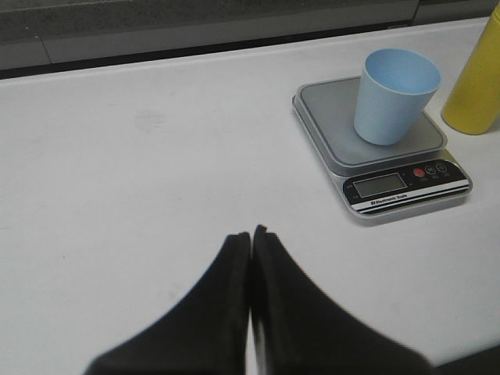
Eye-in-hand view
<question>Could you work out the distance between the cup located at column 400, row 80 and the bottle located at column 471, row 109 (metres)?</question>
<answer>0.13</answer>
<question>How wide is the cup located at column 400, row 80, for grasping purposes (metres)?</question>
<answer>0.07</answer>
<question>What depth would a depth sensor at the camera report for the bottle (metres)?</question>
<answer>0.48</answer>
